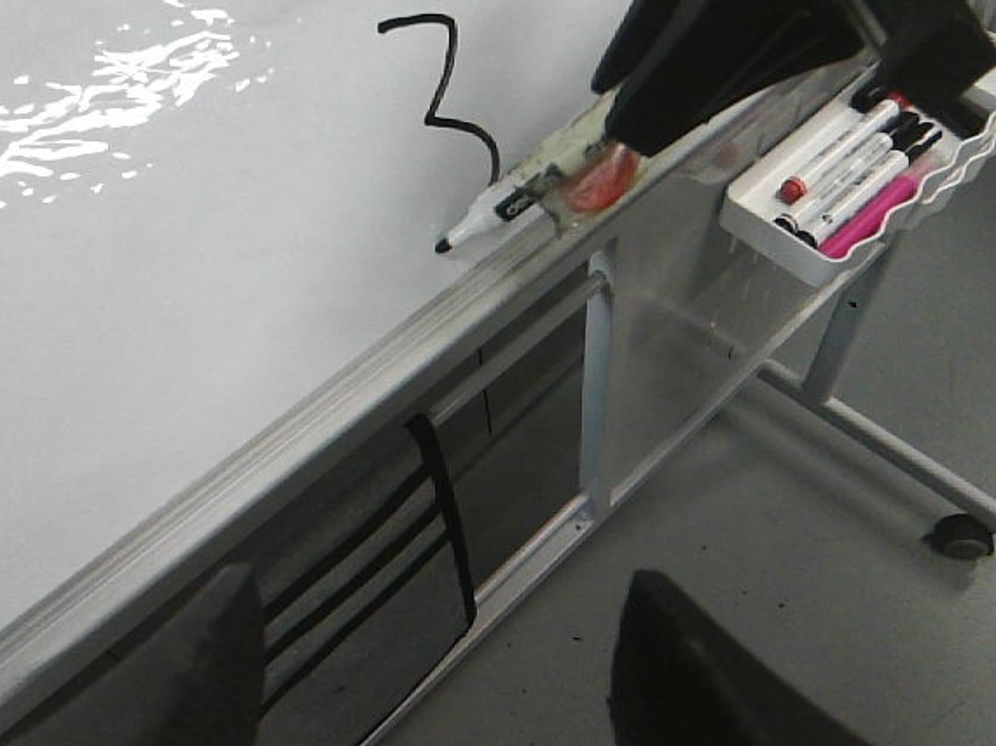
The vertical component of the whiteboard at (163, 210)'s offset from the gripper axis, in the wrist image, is 2.7 centimetres up.
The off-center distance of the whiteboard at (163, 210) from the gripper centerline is 8.5 centimetres left.
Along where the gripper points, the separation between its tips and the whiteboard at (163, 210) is 18.0 centimetres.
